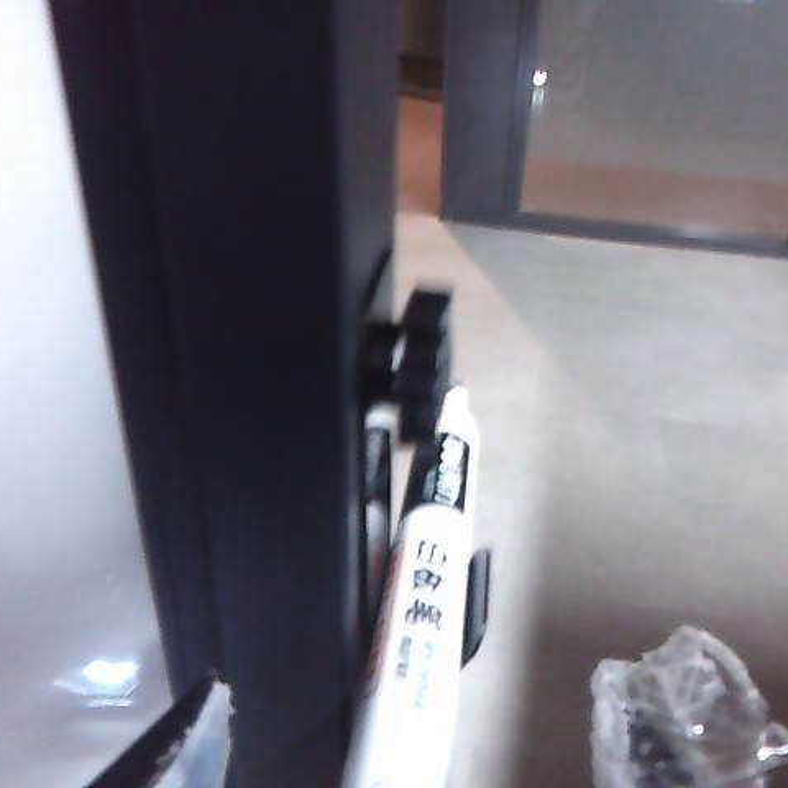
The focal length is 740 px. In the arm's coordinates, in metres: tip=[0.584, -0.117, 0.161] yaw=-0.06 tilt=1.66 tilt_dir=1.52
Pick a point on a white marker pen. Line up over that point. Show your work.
White marker pen: pixel (406, 718)
Where the gripper would land: (410, 771)
Error right in the picture ≈ -0.001 m
Error up in the picture ≈ 0.008 m
Picture right, in the arm's axes = (cos(yaw), sin(yaw)) = (cos(-0.06), sin(-0.06)) = (0.998, -0.060)
Picture up, in the arm's axes = (-sin(yaw), cos(yaw)) = (0.060, 0.998)
Move = error right × picture right + error up × picture up = -0.001 × (0.998, -0.060) + 0.008 × (0.060, 0.998) = (-0.001, 0.008) m
Target = tip + move = (0.584, -0.117) + (-0.001, 0.008) = (0.583, -0.109) m
Distance to move = √((-0.001)² + 0.008²) = 0.008 m
Lined up already (within 0.02 m)? 0.008 < 0.02, so yes
